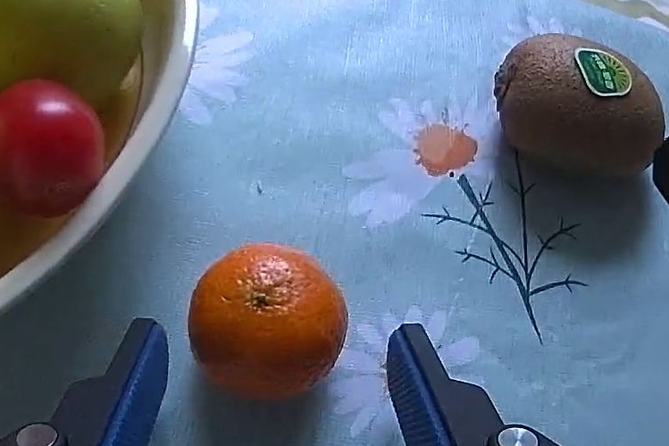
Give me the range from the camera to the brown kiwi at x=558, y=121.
Somewhere near 14.7 centimetres.
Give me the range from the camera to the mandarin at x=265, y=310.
Somewhere near 11.1 centimetres.
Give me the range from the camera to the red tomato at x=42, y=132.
Somewhere near 10.9 centimetres.
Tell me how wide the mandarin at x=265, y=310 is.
Close to 3.5 centimetres.
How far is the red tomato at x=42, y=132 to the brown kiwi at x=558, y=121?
Roughly 13.8 centimetres.
